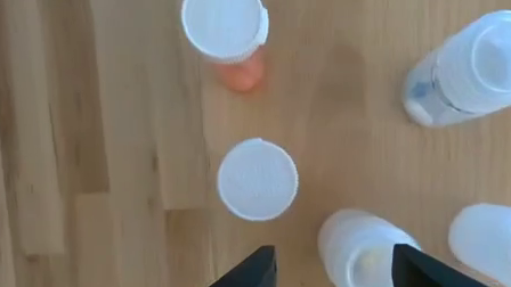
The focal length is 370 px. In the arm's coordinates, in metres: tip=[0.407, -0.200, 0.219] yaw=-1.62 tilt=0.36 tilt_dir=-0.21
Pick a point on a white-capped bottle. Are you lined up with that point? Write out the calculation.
White-capped bottle: at (357, 262)
Spot straight below the gripper: (319, 234)
Gap right in the picture ~ 0.010 m
Gap up in the picture ~ -0.006 m
Picture right, in the arm's axes = (cos(yaw), sin(yaw)) = (cos(-1.62), sin(-1.62)) = (-0.049, -0.999)
Picture up, in the arm's axes = (-sin(yaw), cos(yaw)) = (0.999, -0.049)
Move = gap right * picture right + gap up * picture up = 0.010 * (-0.049, -0.999) + (-0.006) * (0.999, -0.049) = (-0.006, -0.010) m
New position = tip + move = (0.407, -0.200) + (-0.006, -0.010) = (0.401, -0.210) m
Distance to move = sqrt((-0.006)**2 + (-0.010)**2) = 0.012 m
Lined up (within 0.02 m)? 0.012 < 0.02, so yes
